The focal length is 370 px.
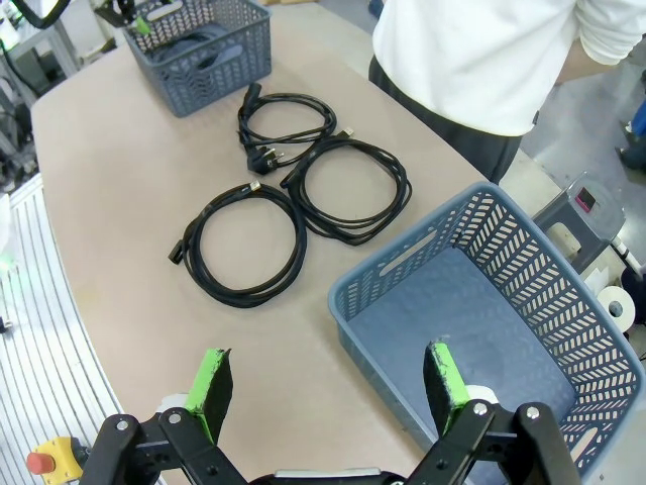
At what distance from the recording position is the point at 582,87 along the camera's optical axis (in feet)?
6.655

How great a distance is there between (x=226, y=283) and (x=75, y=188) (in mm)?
343

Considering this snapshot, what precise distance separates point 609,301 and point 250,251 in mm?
1506

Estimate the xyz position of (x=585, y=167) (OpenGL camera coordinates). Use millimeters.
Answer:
(1509, 475, -1685)

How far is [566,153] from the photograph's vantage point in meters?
1.723

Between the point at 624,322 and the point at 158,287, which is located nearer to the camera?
the point at 158,287

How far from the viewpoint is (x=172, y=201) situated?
500mm

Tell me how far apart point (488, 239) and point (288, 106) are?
386mm

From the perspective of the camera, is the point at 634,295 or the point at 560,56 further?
the point at 634,295

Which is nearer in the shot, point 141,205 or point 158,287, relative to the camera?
point 158,287

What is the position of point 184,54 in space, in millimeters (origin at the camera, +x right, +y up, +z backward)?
(-210, 294, -467)

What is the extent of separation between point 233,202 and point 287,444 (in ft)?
1.045

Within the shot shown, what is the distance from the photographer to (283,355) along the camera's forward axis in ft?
1.335

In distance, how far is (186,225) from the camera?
0.482 metres

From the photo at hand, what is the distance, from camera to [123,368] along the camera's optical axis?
1.292ft

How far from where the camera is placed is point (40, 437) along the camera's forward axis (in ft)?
1.514

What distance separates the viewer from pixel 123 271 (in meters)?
0.451
